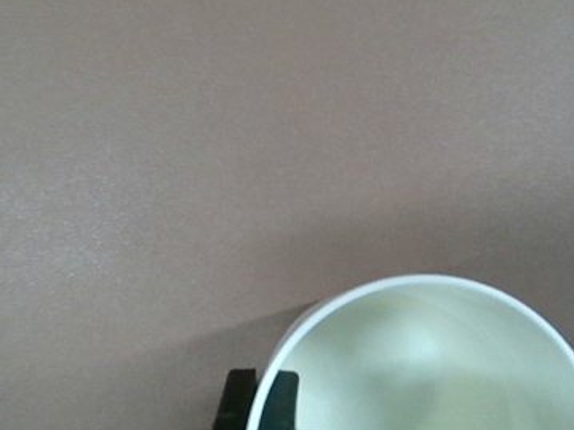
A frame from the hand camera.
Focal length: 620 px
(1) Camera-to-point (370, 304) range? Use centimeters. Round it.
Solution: 20 centimeters
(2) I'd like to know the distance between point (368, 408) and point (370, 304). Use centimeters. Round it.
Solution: 4 centimeters
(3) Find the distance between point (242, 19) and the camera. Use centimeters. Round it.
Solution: 21 centimeters
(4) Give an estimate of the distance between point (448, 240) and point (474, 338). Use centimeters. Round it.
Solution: 4 centimeters
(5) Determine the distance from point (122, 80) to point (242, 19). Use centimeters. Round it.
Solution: 5 centimeters
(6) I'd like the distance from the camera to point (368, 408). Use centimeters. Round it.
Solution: 21 centimeters
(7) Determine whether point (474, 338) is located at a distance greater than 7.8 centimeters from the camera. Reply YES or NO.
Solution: YES
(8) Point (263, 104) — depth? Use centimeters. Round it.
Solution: 21 centimeters
